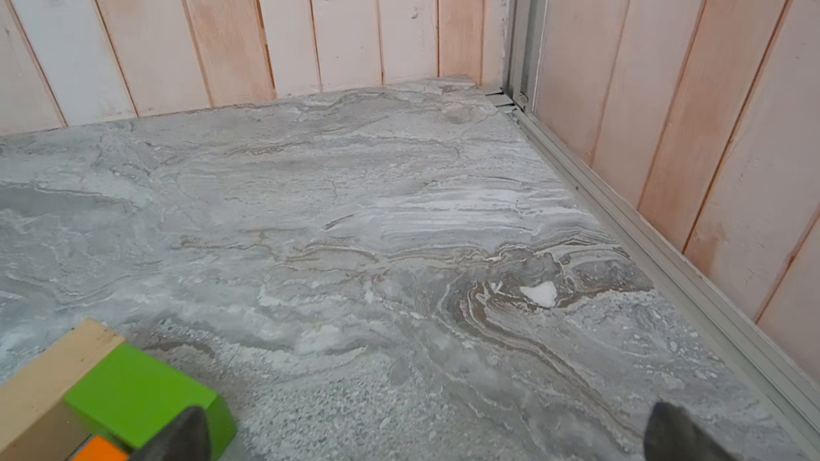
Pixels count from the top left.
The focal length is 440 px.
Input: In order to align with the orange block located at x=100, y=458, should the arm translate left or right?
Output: left
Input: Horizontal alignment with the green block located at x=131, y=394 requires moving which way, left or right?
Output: left
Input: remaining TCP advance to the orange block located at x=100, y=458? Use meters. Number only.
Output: 0.043
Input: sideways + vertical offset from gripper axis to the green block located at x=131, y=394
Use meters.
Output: 0.128 left, 0.073 down
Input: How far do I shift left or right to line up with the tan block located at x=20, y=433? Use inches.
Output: 6.4 left
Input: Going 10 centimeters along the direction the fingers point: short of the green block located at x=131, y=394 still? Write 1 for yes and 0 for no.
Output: 0
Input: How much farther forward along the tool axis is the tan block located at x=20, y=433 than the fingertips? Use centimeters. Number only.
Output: 5.1
